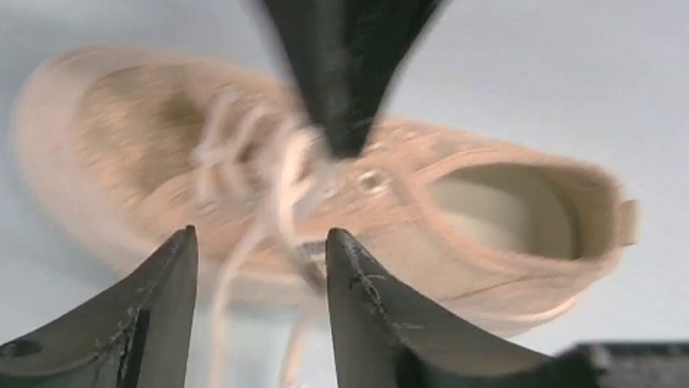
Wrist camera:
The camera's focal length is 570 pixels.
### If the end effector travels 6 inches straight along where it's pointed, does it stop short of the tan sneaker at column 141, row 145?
nope

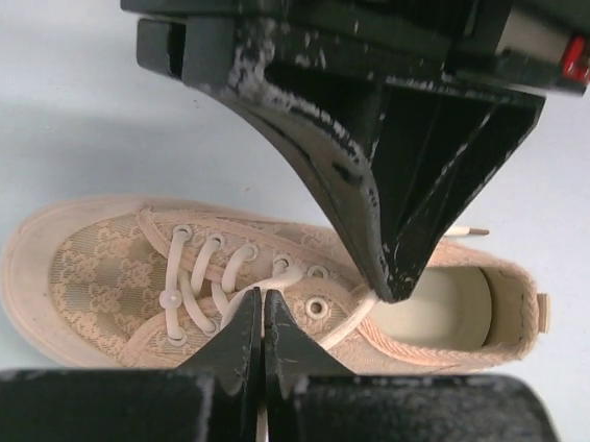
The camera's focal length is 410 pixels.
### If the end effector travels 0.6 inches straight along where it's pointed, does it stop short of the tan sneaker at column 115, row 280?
yep

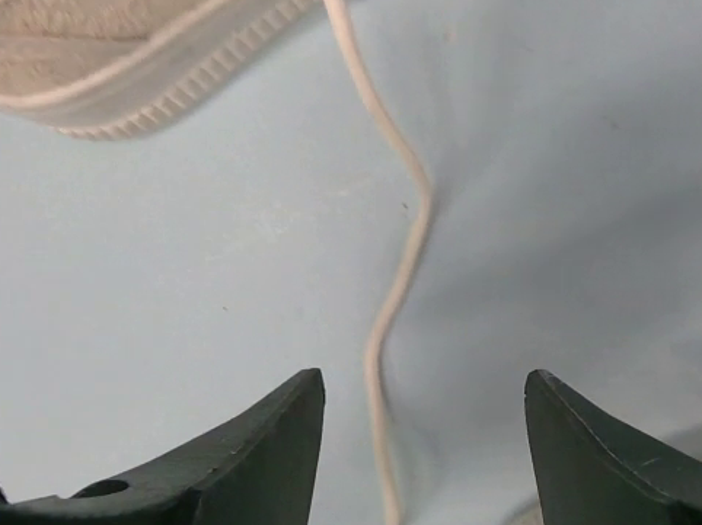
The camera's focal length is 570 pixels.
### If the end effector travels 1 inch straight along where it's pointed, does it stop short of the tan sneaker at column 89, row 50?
yep

